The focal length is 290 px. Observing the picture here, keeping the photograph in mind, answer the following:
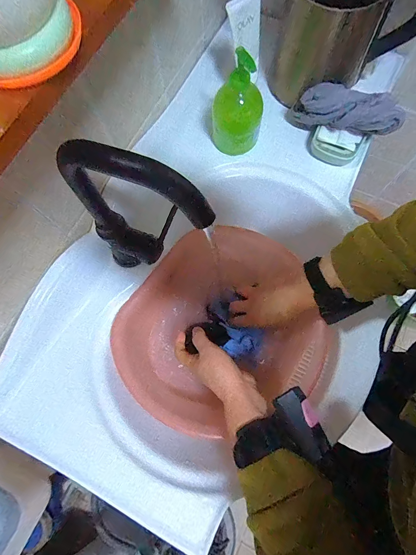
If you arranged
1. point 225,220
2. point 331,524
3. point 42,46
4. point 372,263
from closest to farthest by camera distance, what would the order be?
1. point 42,46
2. point 331,524
3. point 372,263
4. point 225,220

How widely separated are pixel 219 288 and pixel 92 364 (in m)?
0.258

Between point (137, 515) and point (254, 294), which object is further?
point (254, 294)

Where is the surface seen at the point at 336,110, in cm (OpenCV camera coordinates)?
(20.8, -27.0, 46.9)

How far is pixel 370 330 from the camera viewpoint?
0.456m

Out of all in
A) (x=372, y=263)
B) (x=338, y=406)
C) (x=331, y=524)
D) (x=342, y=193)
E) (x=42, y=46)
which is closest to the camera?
(x=42, y=46)

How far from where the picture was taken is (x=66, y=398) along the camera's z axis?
0.432 m

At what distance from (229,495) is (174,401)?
0.145m

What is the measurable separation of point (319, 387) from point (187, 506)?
24.5cm

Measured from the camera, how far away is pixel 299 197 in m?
0.529

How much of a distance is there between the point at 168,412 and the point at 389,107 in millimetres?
572

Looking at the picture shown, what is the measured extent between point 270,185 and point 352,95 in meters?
0.182

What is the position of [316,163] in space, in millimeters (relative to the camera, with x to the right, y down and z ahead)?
(196, -205, 521)

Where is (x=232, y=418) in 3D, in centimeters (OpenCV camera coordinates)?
(2.9, 16.5, 33.9)

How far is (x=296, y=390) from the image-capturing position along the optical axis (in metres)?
0.331

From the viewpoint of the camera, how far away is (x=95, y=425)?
41.6 cm

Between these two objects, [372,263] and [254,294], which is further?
[254,294]

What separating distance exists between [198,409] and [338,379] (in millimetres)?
229

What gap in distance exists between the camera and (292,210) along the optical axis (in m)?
0.549

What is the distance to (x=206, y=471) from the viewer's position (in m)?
0.404

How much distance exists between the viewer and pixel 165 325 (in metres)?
0.547

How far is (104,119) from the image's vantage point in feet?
1.303

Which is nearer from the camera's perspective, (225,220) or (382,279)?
(382,279)
